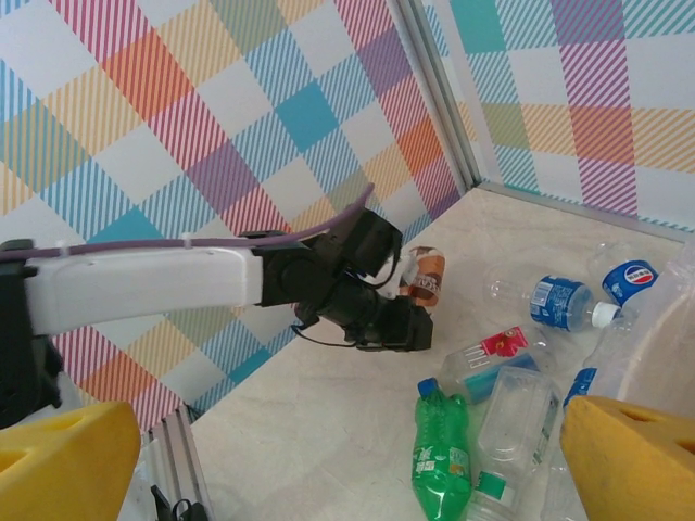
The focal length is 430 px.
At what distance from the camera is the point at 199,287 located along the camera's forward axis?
371mm

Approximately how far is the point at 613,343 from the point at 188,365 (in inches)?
25.78

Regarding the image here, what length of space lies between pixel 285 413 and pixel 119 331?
11.76 inches

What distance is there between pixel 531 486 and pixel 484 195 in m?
0.543

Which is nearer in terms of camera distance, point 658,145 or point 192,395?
point 658,145

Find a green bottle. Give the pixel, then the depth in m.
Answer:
[440,449], 0.443 m

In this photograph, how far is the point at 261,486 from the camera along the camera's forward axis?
1.901 feet

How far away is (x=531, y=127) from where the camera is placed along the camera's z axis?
2.285ft

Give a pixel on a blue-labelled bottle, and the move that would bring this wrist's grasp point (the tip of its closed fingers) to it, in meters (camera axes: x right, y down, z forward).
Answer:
(559,299), offset (0.258, 0.009, 0.414)

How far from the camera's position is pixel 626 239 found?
0.604 m

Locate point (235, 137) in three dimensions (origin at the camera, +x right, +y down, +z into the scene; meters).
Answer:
(-0.169, -0.196, 0.669)

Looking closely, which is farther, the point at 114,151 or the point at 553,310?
the point at 114,151

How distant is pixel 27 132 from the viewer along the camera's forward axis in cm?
54.7

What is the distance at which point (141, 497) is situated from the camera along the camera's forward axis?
439 mm

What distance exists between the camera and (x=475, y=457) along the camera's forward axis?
45.9cm

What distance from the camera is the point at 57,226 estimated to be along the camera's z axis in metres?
0.597

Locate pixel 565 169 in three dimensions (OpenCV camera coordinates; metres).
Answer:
(0.365, -0.151, 0.695)

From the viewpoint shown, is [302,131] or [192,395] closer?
[302,131]

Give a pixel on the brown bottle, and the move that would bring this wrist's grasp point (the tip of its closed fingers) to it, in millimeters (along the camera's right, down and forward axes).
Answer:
(424, 270), offset (107, -23, 475)

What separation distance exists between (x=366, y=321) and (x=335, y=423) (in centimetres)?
20.2
